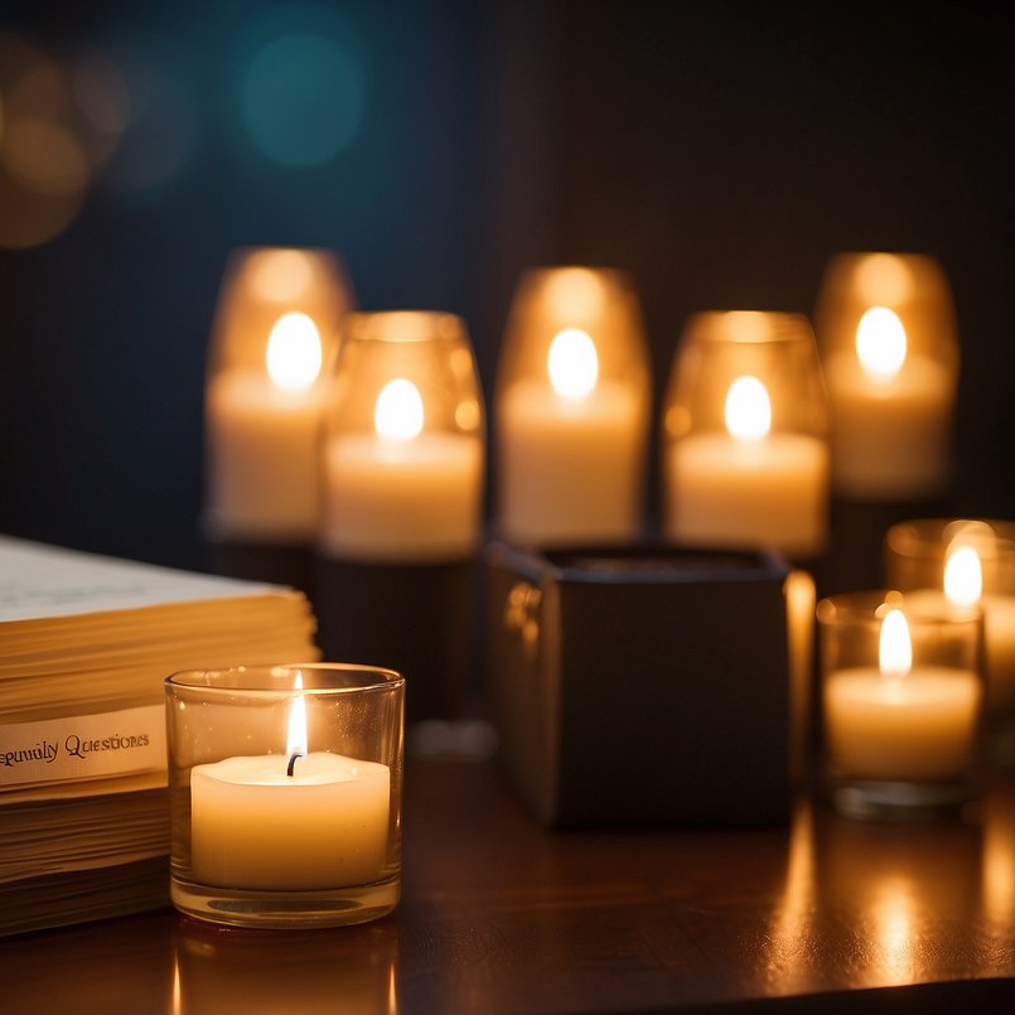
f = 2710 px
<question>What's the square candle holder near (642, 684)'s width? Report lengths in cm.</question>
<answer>10.5</answer>
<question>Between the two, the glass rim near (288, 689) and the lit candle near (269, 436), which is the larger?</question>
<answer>lit candle</answer>
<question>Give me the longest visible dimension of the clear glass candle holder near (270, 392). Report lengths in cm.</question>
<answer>12.8</answer>
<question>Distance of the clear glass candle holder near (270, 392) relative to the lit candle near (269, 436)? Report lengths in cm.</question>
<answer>2.4</answer>
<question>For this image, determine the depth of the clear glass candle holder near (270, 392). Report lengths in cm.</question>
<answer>116.9</answer>
